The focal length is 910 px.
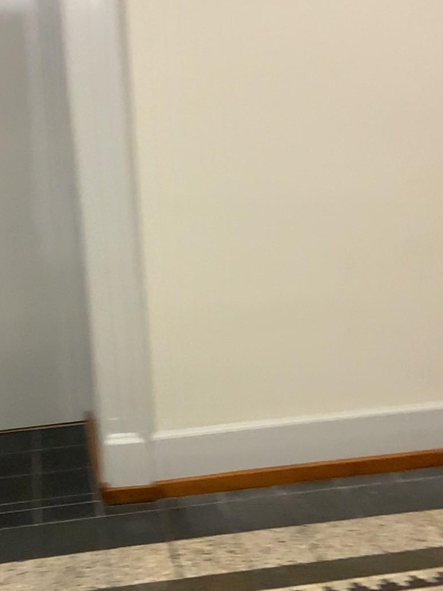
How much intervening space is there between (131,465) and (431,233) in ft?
4.12

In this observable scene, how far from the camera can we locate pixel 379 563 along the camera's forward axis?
265 cm

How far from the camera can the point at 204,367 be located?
3.01m

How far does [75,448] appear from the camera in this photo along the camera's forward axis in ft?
11.4

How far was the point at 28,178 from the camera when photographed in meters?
3.35

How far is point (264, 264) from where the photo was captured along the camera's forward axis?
296 cm

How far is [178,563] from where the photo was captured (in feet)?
8.73

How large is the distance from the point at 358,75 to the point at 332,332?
84 cm

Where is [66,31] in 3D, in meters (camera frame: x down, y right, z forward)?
(-0.76, -0.45, 2.59)

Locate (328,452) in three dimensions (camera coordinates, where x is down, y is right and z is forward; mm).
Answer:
(540, 366, 3166)

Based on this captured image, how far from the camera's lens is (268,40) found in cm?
276

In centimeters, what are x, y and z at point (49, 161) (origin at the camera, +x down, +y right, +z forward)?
(-49, -62, 325)

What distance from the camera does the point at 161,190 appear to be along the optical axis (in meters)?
2.83

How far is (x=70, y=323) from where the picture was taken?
322cm
